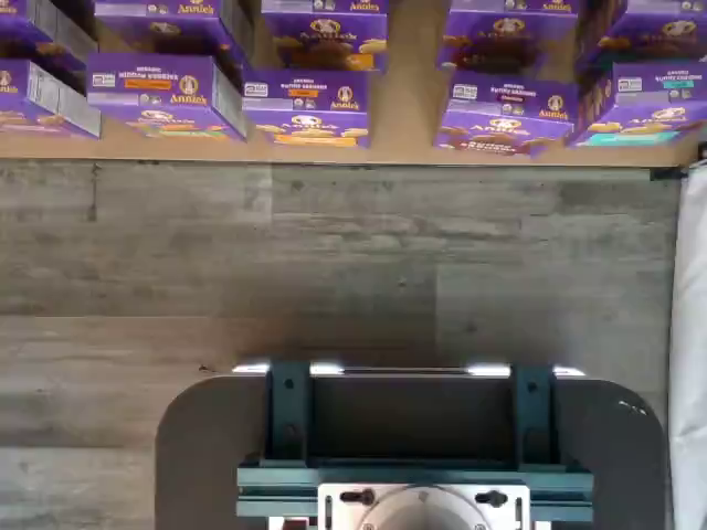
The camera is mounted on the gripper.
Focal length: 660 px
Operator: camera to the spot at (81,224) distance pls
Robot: 1.011 m
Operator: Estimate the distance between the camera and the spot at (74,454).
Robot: 1.013 m
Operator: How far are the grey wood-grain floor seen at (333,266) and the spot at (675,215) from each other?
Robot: 0.507 m
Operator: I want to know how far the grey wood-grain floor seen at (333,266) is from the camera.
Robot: 0.998 m
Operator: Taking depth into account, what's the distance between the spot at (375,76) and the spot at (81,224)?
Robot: 0.492 m
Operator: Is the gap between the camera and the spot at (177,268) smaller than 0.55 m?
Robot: no
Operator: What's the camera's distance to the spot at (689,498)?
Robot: 0.967 m
